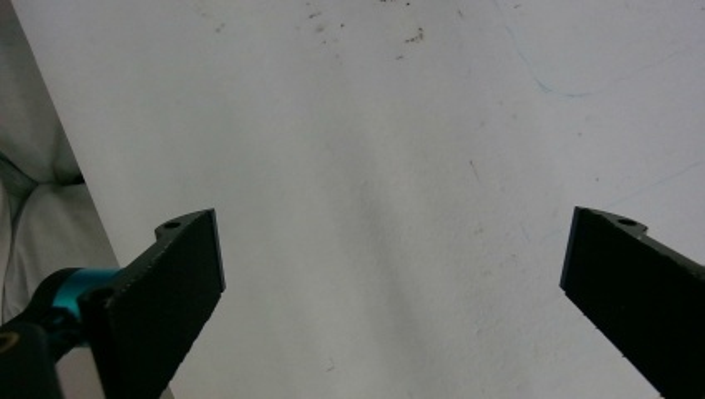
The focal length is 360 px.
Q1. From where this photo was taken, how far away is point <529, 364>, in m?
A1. 0.231m.

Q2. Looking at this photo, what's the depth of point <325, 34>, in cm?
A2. 24.4cm.

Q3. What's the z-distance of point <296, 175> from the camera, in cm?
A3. 23.8cm.

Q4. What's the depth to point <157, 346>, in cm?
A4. 7.1cm.

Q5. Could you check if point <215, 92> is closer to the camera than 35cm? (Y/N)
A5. Y.

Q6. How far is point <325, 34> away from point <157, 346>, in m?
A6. 0.224m.

